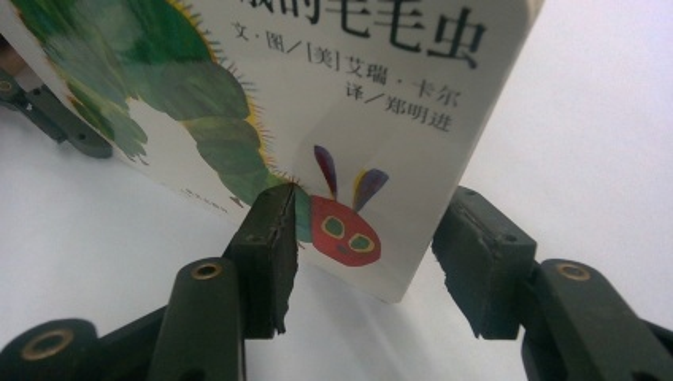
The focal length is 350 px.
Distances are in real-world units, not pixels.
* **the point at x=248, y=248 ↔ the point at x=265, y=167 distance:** 1.3 inches.
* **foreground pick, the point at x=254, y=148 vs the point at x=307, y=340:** The point at x=254, y=148.
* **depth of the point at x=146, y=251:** 6.3 inches.
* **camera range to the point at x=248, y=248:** 2.8 inches.
